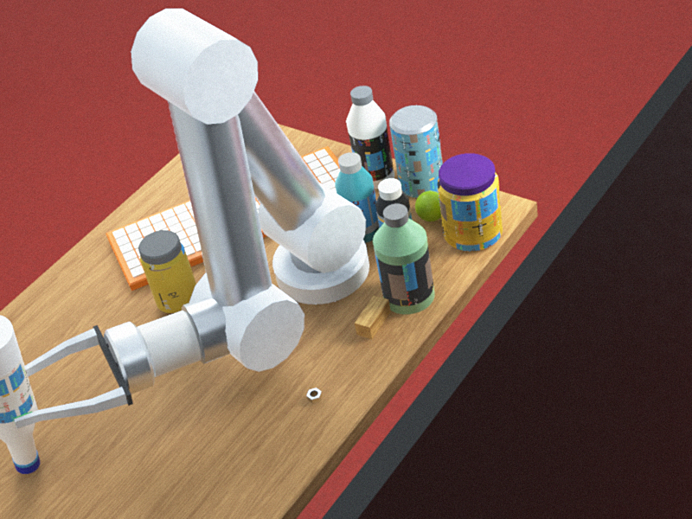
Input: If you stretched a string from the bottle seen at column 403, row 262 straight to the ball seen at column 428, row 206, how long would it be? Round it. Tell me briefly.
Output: Roughly 0.2 meters in a straight line.
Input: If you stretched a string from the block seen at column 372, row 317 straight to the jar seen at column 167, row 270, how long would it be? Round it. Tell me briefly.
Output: Roughly 0.3 meters in a straight line.
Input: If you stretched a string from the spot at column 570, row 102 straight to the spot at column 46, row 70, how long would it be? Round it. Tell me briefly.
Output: Roughly 1.7 meters in a straight line.
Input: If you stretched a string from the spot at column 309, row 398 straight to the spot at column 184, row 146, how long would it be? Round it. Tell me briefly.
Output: Roughly 0.3 meters in a straight line.
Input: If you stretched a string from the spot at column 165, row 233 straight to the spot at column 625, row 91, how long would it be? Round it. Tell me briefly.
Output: Roughly 2.1 meters in a straight line.
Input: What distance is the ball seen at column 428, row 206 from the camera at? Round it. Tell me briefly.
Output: Estimated at 1.6 meters.
